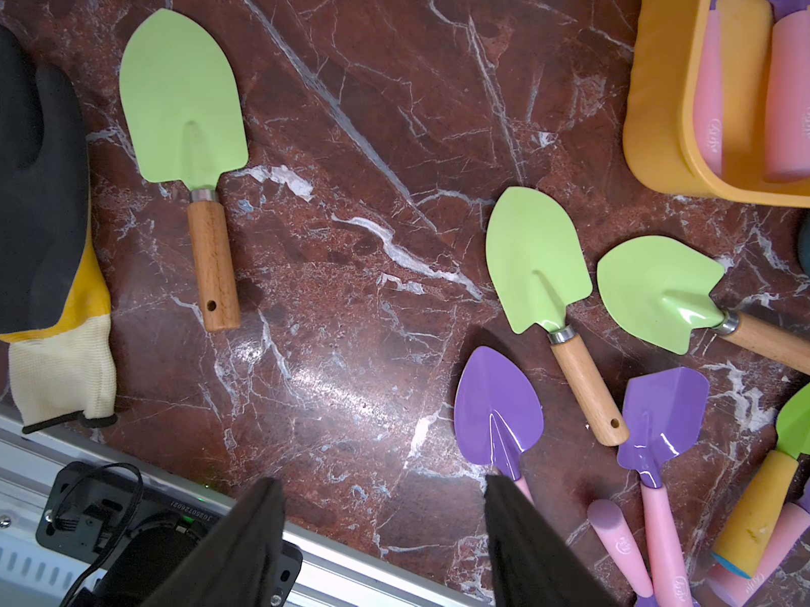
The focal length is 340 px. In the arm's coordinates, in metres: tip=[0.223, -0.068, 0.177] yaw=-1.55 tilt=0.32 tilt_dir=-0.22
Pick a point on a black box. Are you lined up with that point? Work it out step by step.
Black box: pixel (71, 500)
Spot straight below the gripper: (364, 333)
Gap right in the picture ≈ -0.221 m
Gap up in the picture ≈ -0.113 m
Picture right, in the arm's axes = (cos(yaw), sin(yaw)) = (cos(-1.55), sin(-1.55)) = (0.021, -1.000)
Picture up, in the arm's axes = (-sin(yaw), cos(yaw)) = (1.000, 0.021)
Move = gap right * picture right + gap up * picture up = -0.221 * (0.021, -1.000) + (-0.113) * (1.000, 0.021) = (-0.118, 0.219) m
Target = tip + move = (0.223, -0.068) + (-0.118, 0.219) = (0.105, 0.151) m
Length of the move = sqrt((-0.118)^2 + 0.219^2) = 0.249 m
Lined up (within 0.02 m)? 0.249 >= 0.02, so no
